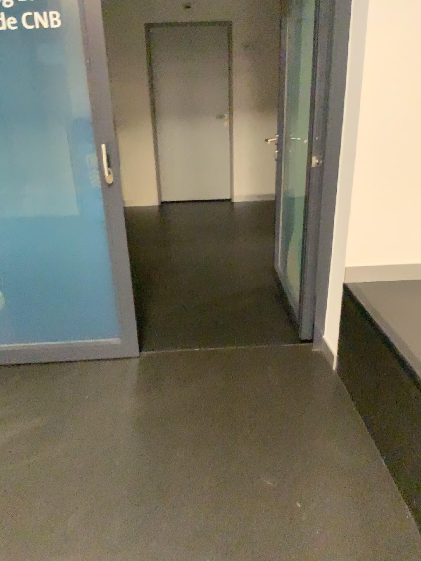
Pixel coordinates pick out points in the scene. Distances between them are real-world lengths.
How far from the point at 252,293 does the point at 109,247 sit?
133 cm

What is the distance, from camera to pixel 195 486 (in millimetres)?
1728

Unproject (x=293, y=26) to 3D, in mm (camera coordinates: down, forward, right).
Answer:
(-1473, 2785, 500)

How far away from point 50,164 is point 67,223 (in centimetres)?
29

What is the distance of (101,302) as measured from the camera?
2459 mm

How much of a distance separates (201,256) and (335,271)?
204cm

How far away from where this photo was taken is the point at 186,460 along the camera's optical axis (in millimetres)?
1850

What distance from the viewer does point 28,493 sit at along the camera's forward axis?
1.73 metres

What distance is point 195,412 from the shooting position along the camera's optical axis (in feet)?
6.95

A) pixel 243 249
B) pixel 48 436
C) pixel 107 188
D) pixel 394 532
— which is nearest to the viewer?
pixel 394 532

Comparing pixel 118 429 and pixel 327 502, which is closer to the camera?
pixel 327 502

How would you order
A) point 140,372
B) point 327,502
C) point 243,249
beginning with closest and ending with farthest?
1. point 327,502
2. point 140,372
3. point 243,249

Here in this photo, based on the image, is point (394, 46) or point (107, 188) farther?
point (107, 188)

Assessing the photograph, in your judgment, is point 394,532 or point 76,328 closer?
point 394,532

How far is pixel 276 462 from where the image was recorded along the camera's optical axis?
1826 mm

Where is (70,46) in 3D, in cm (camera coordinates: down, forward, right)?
(-98, 201, -60)

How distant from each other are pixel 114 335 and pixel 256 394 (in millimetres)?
838

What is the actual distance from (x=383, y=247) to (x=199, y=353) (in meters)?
1.11

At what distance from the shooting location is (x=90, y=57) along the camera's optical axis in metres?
1.95

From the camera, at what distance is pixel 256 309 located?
3.10 m

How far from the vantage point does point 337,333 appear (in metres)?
2.24

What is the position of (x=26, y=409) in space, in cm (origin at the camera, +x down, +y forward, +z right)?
(63, 217, -85)

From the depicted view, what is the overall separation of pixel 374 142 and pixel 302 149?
1.02 m
